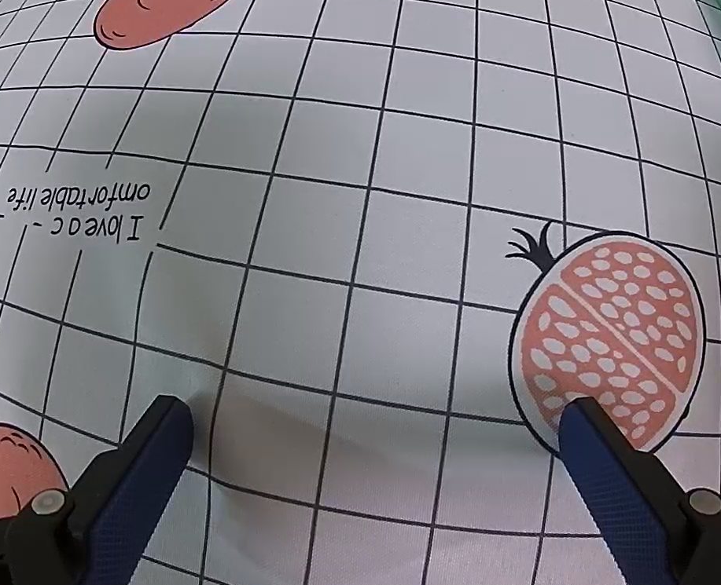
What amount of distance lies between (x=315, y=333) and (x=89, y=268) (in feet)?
0.25

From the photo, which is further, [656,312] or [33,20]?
[33,20]

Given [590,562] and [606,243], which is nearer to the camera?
[590,562]

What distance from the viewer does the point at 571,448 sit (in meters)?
0.10

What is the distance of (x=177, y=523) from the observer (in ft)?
0.37

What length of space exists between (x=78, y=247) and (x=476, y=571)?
149 mm

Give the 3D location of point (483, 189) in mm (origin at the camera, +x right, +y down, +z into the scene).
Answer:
(36, -30, 136)

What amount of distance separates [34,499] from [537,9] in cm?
21.9

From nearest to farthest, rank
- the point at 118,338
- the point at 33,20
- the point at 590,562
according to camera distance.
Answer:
the point at 590,562, the point at 118,338, the point at 33,20

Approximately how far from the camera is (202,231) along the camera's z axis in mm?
135

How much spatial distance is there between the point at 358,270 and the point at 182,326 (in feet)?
0.17

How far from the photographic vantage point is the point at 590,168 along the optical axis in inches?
5.41

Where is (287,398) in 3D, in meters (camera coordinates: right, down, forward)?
(-0.019, 0.027, 0.121)

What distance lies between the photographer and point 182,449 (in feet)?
0.36

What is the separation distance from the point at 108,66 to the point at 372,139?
4.47 inches

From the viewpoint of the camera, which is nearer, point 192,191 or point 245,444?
point 245,444

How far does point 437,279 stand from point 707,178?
109 mm

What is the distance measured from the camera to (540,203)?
0.440 feet

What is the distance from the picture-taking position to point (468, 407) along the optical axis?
11.9 cm

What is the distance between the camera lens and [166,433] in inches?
3.93

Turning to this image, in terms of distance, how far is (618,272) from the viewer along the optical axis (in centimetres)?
12.7

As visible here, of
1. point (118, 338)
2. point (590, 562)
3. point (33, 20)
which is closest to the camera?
point (590, 562)

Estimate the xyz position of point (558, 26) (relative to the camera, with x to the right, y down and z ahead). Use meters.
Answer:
(0.077, -0.103, 0.156)
